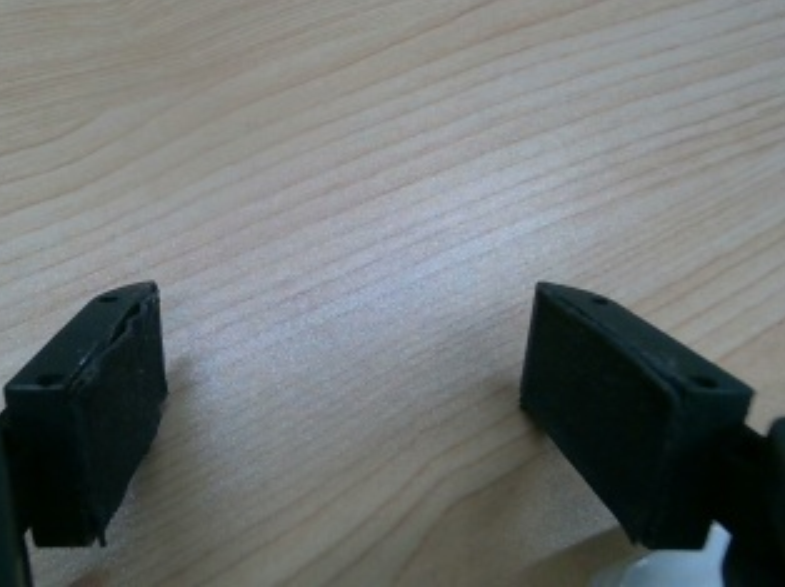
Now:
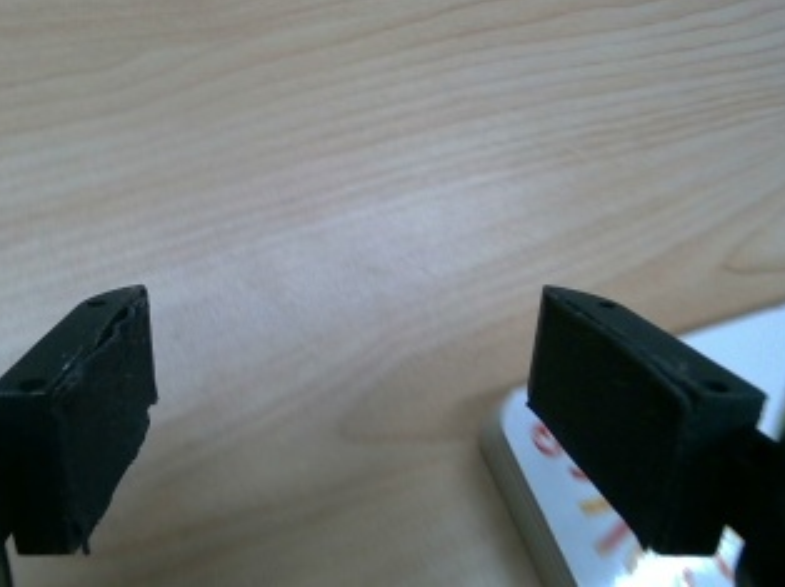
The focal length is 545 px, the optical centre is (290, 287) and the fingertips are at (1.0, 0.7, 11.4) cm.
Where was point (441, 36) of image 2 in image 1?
[465, 42]
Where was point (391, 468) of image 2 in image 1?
out of view
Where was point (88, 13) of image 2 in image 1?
[40, 75]
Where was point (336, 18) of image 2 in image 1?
[333, 39]
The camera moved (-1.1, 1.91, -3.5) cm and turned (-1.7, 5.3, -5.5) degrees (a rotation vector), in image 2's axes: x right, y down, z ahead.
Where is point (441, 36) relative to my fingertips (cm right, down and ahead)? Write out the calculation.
Same point in image 1: (465, 42)
Lens distortion: small
Without the rotation = (465, 42) rotated by (1.7, -5.3, 5.5) degrees = (436, 45)
Parallax in y = 45 − 36 = 9 px, too small to triangulate
Depth by eye ≈ 19.3 cm
Right of the camera = (x − centre x) × depth / focal length = (441 − 290) × 19.3 / 545 = 5.3 cm
Down from the camera = (y − centre y) × depth / focal length = (36 − 287) × 19.3 / 545 = -8.9 cm
Offset = (right, down, depth) − fingertips = (5.3, -8.9, 19.3) − (1.0, 0.7, 11.4) = (4.3, -9.6, 7.9) cm
Between the fingers? no
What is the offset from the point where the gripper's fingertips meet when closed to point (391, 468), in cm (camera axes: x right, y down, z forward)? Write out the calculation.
Same point in image 1: out of view, so can't triangulate
Depth by eye ≈ 11.9 cm
Right of the camera = (x − centre x) × depth / focal length = (391 − 290) × 11.9 / 545 = 2.2 cm
Down from the camera = (y − centre y) × depth / focal length = (468 − 287) × 11.9 / 545 = 4.0 cm
Offset = (right, down, depth) − fingertips = (2.2, 4.0, 11.9) − (1.0, 0.7, 11.4) = (1.2, 3.3, 0.5) cm
Between the fingers? no
